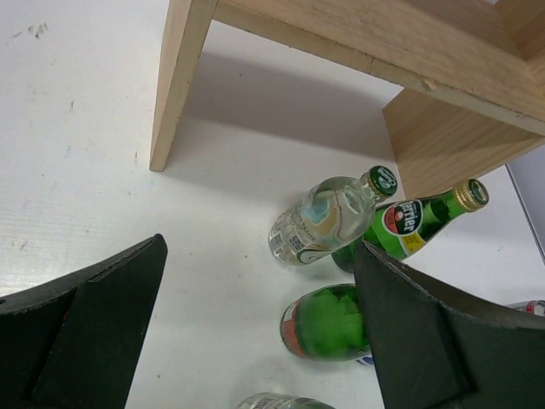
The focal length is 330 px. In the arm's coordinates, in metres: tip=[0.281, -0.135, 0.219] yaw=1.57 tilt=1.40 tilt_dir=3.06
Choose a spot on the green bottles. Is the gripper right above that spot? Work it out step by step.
Green bottles: at (328, 322)
Spot straight below the gripper: (168, 318)
Error right in the picture ~ 0.116 m
Error up in the picture ~ -0.006 m
Picture right, in the arm's axes = (cos(yaw), sin(yaw)) = (cos(1.57), sin(1.57)) = (0.001, 1.000)
Picture up, in the arm's axes = (-sin(yaw), cos(yaw)) = (-1.000, 0.001)
Move = error right * picture right + error up * picture up = 0.116 * (0.001, 1.000) + (-0.006) * (-1.000, 0.001) = (0.006, 0.116) m
New position = tip + move = (0.281, -0.135) + (0.006, 0.116) = (0.287, -0.019) m
Length of the move = sqrt(0.006**2 + 0.116**2) = 0.116 m
Lined up (within 0.02 m)? 0.116 >= 0.02, so no
